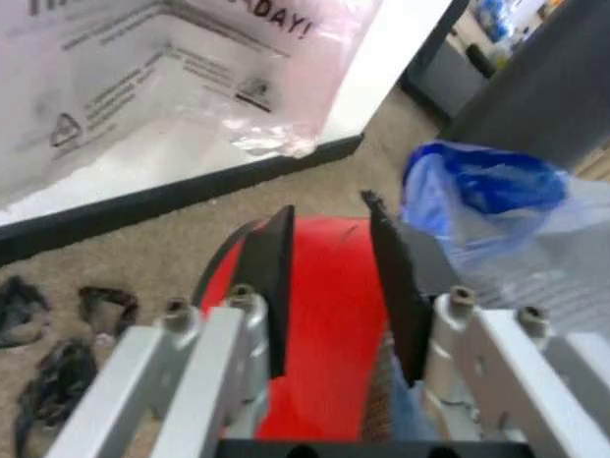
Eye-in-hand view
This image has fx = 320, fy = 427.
Operator: Could you work out the distance between the surface at (162,238) and the surface at (585,27)? Roughly is fine.
Robot: 740 millimeters.
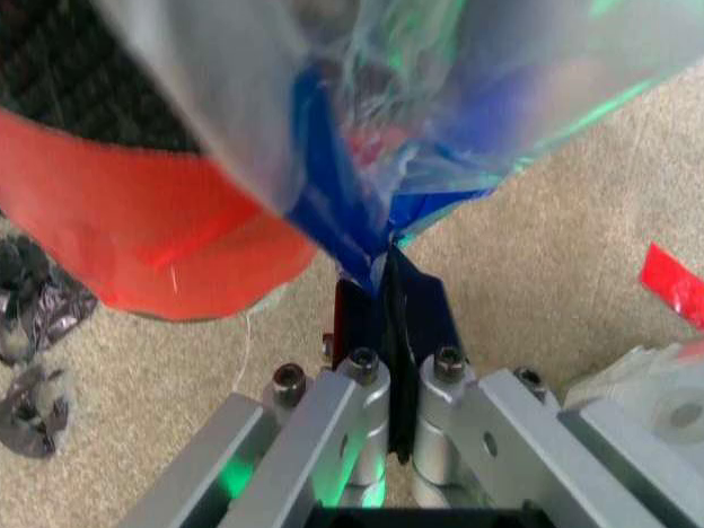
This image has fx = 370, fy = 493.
Operator: Could you work out the distance between the surface at (651,169) and the surface at (654,119)? Roughly is fine.
Robot: 67 millimeters.
